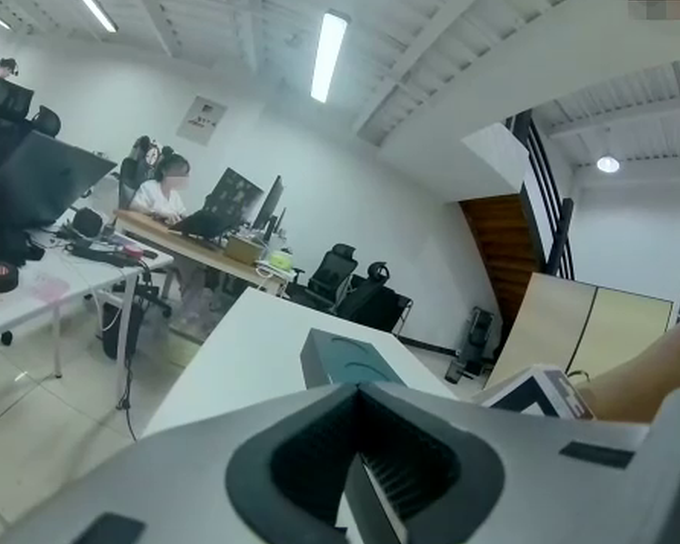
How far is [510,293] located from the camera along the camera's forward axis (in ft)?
15.489

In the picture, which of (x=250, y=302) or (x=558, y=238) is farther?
(x=558, y=238)

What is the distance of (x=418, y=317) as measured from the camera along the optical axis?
464.2 cm

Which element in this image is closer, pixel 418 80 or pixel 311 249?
pixel 418 80

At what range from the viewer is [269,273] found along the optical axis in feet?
4.483

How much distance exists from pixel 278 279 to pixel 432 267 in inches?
154.74

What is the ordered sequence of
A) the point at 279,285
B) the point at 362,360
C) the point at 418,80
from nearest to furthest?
the point at 362,360 → the point at 279,285 → the point at 418,80

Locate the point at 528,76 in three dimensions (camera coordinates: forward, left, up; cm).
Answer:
(114.4, -149.2, 159.8)

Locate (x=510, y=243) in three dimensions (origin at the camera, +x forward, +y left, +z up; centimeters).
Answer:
(396.2, -346.8, 58.6)

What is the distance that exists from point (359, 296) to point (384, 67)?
9.127 ft

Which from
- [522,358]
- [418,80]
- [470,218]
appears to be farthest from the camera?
[470,218]

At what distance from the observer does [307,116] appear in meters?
3.427

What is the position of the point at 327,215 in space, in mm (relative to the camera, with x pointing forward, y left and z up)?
(3845, 227, 962)

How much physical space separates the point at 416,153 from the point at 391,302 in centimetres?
246.0

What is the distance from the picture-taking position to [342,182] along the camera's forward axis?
3.825 metres

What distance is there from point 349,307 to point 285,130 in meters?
3.040

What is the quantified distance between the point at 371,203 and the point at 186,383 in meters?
4.072

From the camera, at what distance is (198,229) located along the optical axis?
138.6cm

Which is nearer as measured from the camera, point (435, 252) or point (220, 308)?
point (220, 308)

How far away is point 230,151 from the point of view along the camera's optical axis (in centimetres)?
315.4

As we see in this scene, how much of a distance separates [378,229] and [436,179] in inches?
54.30

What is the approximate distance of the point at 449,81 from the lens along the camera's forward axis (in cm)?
198.8

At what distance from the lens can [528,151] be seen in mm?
2598
